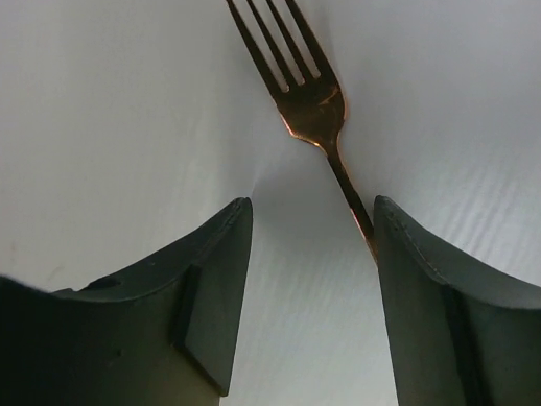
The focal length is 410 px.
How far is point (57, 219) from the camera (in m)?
0.158
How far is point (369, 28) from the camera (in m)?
0.132
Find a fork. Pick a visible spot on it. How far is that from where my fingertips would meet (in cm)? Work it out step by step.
Where the fingertips would meet: at (310, 208), depth ≈ 14.9 cm
Fork: at (310, 105), depth ≈ 13.8 cm
Forward = object depth − fingertip depth = 13.8 − 14.9 = -1.1 cm
Right of the fingertips ≈ 0.0 cm
Down from the fingertips ≈ -3.6 cm
Straight-line distance = √(forward² + right² + down²) = √((-1.1)² + 0.0² + (-3.6)²) = 3.8 cm
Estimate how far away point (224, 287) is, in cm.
10.4
